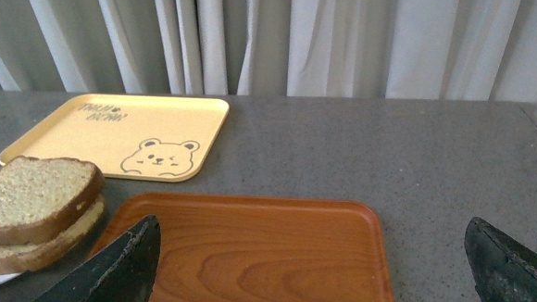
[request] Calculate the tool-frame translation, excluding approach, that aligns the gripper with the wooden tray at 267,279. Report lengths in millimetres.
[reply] 24 millimeters to the left; 229 millimeters down
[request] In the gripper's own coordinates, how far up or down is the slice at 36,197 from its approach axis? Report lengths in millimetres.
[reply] 157 millimeters down
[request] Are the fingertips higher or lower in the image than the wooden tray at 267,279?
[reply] higher
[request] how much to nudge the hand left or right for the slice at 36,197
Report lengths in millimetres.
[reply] 252 millimeters to the left
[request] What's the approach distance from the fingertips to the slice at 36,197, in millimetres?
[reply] 210 millimeters
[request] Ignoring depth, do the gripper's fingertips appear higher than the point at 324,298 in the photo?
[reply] yes
